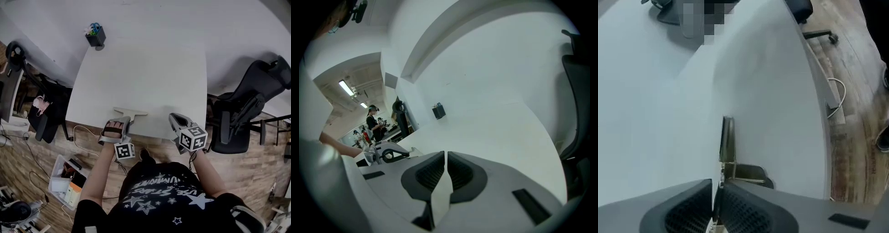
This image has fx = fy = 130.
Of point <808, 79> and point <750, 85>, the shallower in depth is point <808, 79>.
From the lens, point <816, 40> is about 83.5 cm away.
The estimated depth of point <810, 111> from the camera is 11.5 cm.
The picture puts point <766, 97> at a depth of 15.7 cm.
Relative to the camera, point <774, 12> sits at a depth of 18.7 cm.
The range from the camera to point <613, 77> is 38.7 cm.
